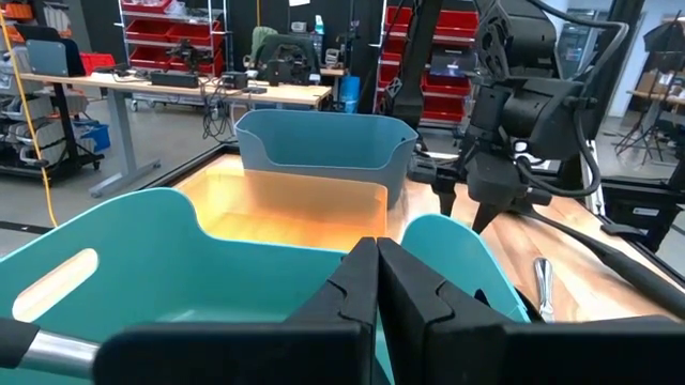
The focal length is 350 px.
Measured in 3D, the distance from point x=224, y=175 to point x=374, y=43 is 4.287 meters.
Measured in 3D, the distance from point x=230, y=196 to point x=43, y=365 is 0.365 meters.
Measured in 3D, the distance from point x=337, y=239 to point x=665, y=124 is 4.832 meters.
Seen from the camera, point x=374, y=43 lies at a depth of 4.310 meters.
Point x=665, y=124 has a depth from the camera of 3.718 meters.
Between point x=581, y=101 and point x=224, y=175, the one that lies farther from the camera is point x=224, y=175.
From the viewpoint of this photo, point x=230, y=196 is 0.506 meters away.
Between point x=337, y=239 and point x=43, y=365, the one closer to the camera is point x=43, y=365.
